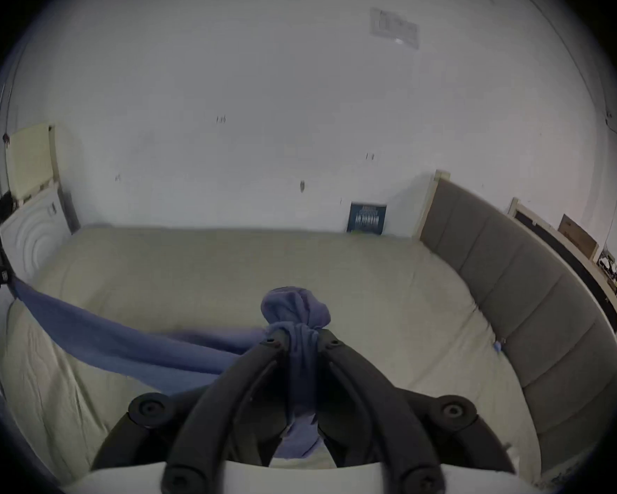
### distance camera the spot at pixel column 383, row 163
(in cm)
The camera is 76.2 cm from the spot at pixel column 383, row 163.

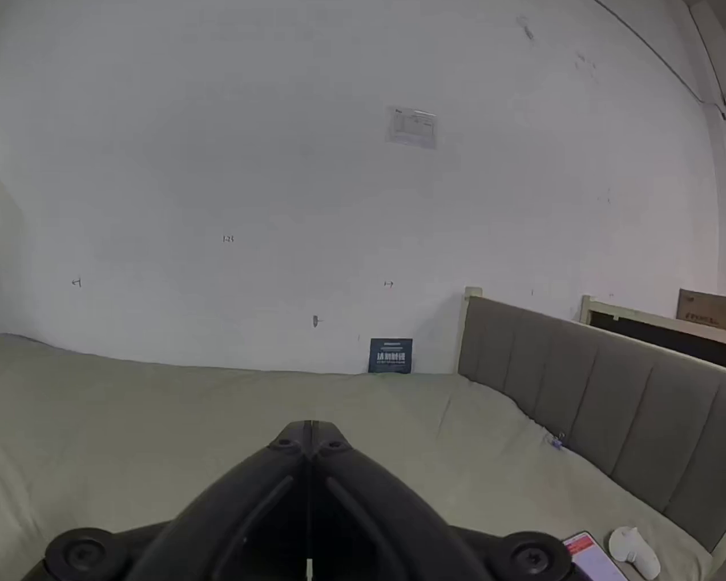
### distance camera the spot at pixel column 49, row 162
(in cm)
The camera is 83.0 cm from the spot at pixel column 49, row 162.

